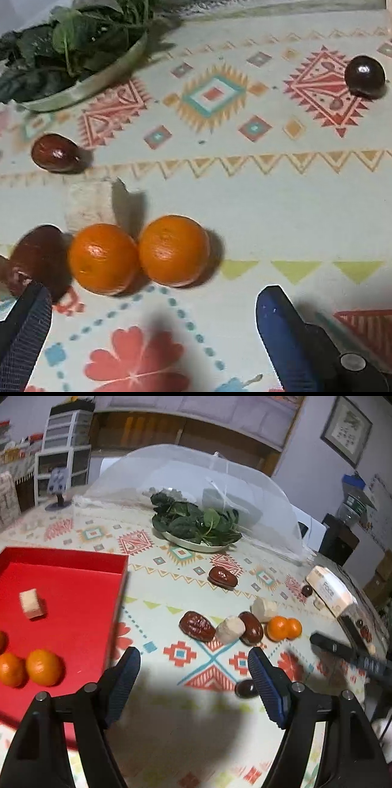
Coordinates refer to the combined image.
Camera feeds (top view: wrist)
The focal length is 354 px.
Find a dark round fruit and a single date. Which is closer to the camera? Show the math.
Dark round fruit: pixel (363, 76), depth ≈ 19.0 cm
Single date: pixel (54, 154), depth ≈ 25.4 cm
Comparison: 19.0 < 25.4
Closer to the camera: dark round fruit
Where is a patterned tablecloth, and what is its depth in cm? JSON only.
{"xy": [302, 201], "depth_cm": 17.7}
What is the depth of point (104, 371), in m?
0.159
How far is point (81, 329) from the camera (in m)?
0.179
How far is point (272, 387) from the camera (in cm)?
12.6
